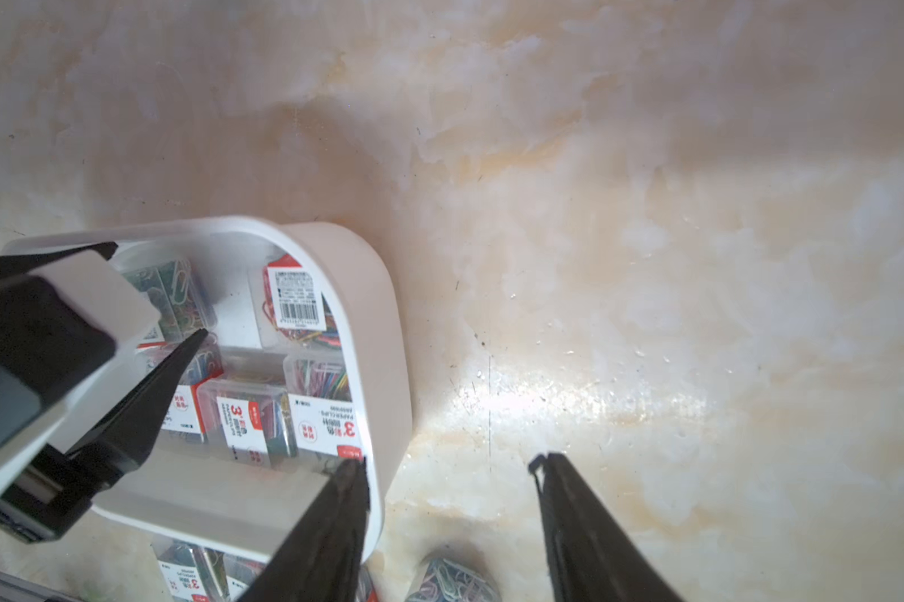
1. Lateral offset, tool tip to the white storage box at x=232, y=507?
left 142 millimetres
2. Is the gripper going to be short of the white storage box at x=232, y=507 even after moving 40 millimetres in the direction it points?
yes
